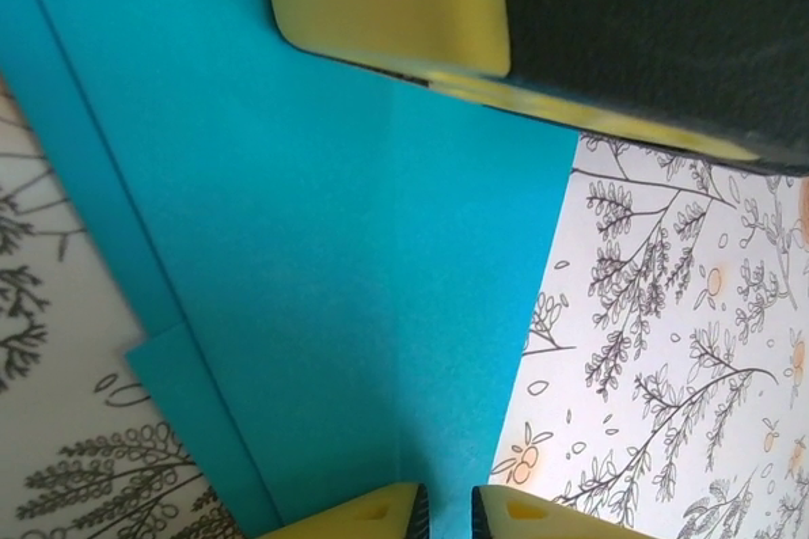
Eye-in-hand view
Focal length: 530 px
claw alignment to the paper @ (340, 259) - left 1.7 centimeters, up 4.4 centimeters
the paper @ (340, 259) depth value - 8.2 centimeters
